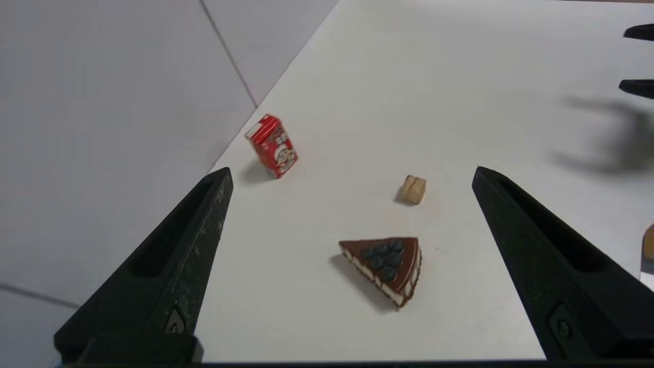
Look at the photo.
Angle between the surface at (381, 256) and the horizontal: 3°
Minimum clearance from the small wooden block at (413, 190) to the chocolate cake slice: 68mm
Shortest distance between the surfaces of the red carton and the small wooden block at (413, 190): 168mm
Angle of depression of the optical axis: 54°
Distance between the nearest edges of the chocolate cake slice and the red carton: 161mm
